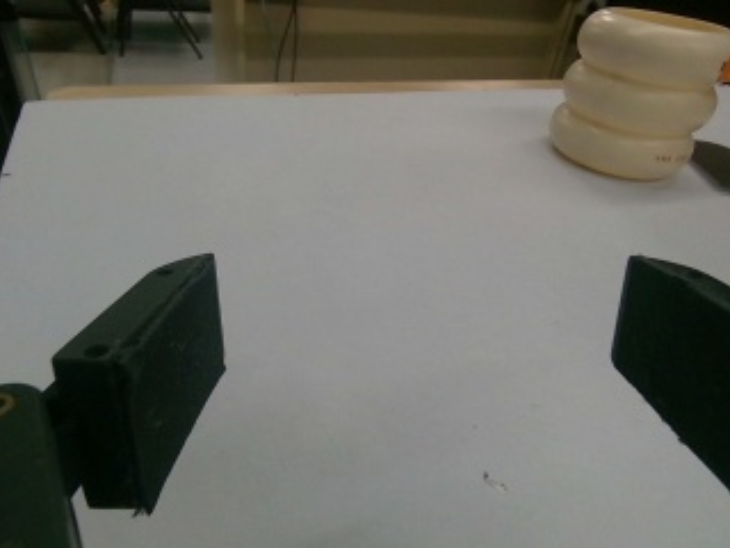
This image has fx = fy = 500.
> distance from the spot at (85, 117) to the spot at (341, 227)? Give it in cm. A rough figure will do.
The distance is about 21 cm.
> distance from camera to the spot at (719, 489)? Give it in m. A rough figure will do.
About 0.16 m.
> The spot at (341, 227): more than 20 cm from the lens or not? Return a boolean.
True
